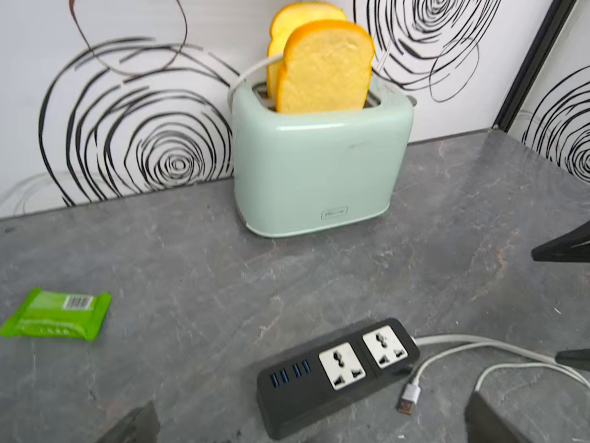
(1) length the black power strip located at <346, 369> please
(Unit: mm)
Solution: 161 mm.
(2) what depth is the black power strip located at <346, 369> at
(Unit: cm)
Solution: 31.0 cm.
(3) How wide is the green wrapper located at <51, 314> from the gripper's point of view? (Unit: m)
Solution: 0.043 m.
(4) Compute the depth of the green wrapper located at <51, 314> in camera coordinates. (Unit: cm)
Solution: 33.2 cm.
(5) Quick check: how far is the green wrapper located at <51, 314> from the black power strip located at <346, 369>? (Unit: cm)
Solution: 29.5 cm.
